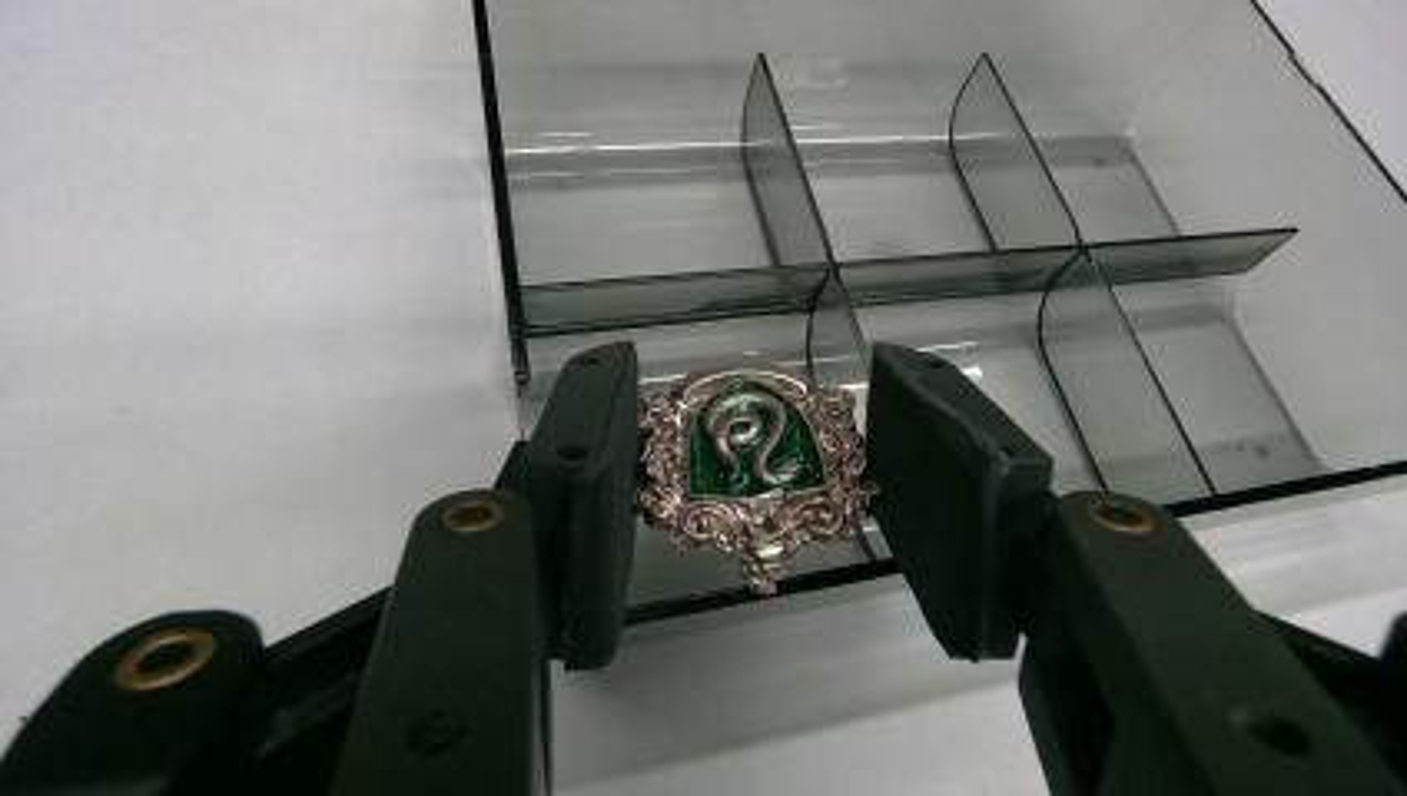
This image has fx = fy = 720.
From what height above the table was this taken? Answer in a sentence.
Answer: The camera is 0.134 m above the table.
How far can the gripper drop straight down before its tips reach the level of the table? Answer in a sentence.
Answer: The tool tip's height over the table is 0.033 m.
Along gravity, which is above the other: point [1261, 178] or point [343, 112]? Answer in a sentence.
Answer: Of point [1261, 178] and point [343, 112], point [1261, 178] is higher.
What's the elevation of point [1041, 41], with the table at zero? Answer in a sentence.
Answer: Relative to the table, the height of point [1041, 41] is 0.026 m.
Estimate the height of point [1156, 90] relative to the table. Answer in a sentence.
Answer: Relative to the table, the height of point [1156, 90] is 0.017 m.
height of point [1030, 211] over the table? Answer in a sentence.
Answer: Measured up from the table, point [1030, 211] is at 0.016 m.
